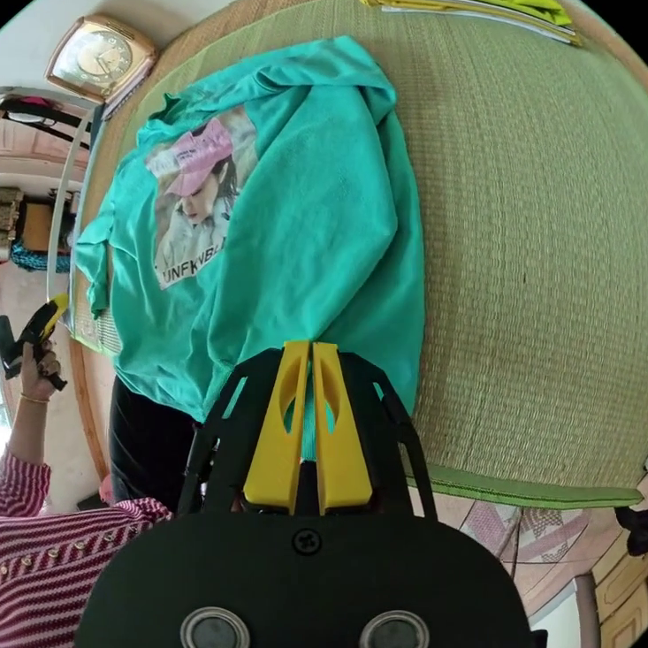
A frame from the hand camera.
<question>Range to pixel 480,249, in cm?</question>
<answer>17.7 centimetres.</answer>
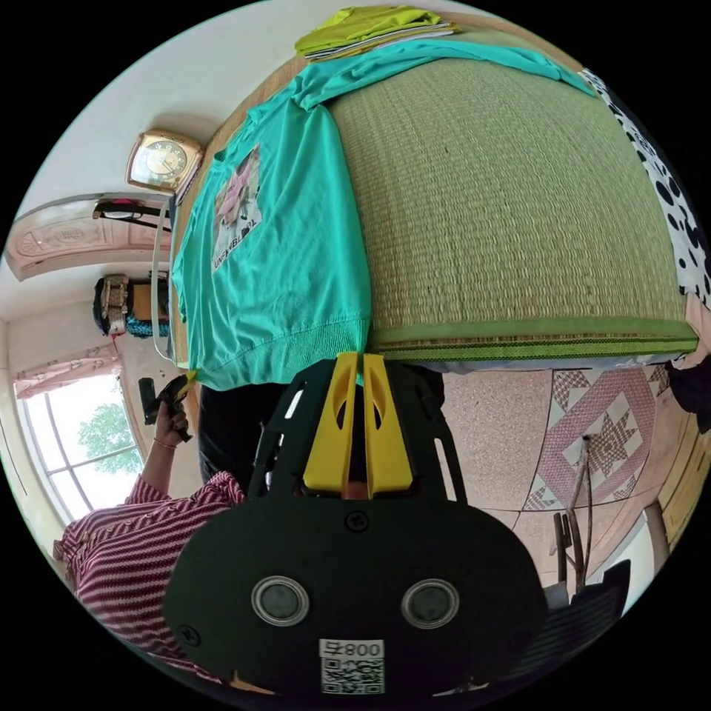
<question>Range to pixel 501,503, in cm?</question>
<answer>58.8 centimetres.</answer>
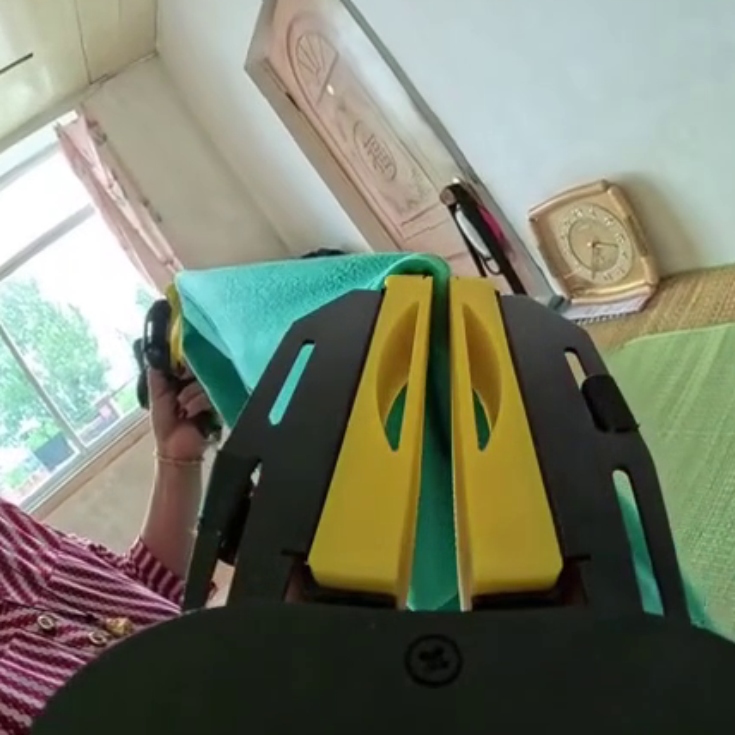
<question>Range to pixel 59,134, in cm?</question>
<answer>287.3 centimetres.</answer>
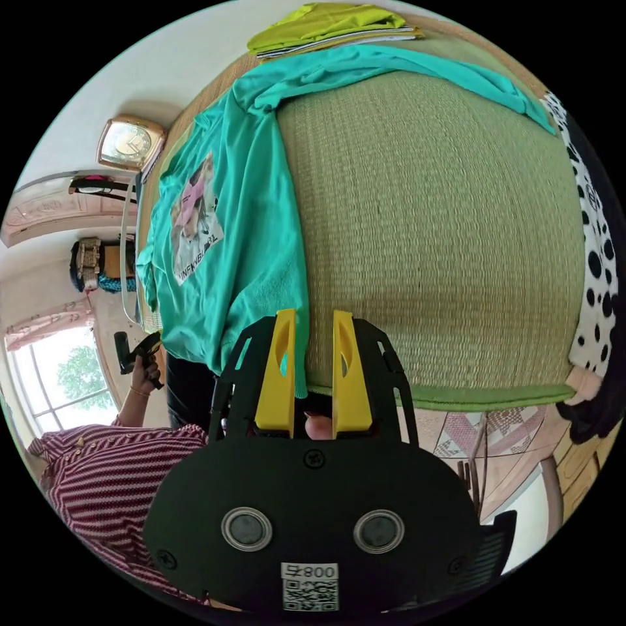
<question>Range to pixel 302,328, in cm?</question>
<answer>19.3 centimetres.</answer>
